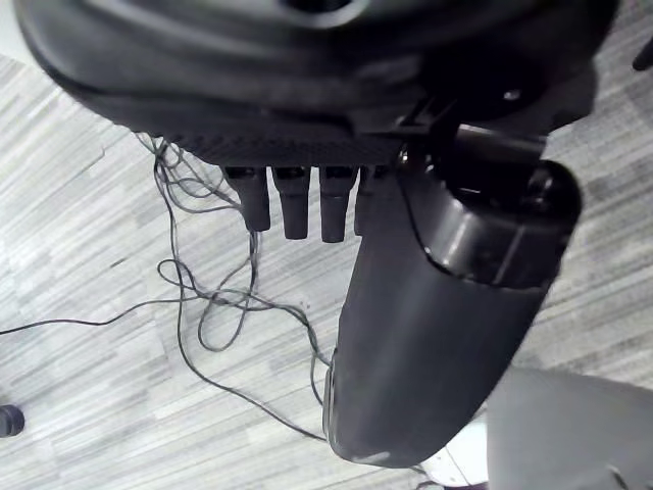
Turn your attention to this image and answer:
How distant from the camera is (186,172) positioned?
0.783 metres

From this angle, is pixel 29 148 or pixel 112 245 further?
pixel 29 148

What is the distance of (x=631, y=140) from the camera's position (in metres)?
0.513

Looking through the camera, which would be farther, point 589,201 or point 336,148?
point 589,201

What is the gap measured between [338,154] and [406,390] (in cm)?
5.5

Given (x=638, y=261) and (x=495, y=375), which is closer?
(x=495, y=375)

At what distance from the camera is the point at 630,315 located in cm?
49.2

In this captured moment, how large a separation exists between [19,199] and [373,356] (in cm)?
136.9

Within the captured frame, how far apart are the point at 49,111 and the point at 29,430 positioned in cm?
95.6

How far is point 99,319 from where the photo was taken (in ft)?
2.705

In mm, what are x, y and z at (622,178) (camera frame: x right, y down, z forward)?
(472, -131, 511)

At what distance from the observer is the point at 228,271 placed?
72.4 centimetres

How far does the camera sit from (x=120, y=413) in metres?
0.783

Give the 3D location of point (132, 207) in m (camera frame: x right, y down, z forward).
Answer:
(-0.551, -0.130, 0.822)

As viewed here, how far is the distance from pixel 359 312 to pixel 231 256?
0.703m

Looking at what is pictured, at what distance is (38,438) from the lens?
86.2 cm

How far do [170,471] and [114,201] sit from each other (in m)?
0.698

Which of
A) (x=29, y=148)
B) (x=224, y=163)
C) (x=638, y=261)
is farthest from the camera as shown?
(x=29, y=148)

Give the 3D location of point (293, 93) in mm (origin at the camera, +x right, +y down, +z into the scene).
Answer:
(-7, -24, 46)

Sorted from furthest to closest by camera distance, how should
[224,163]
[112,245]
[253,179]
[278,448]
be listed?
[112,245] > [278,448] > [253,179] > [224,163]

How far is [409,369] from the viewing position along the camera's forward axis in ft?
0.213

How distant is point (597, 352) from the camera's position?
0.500 m

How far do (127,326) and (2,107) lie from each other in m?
0.954
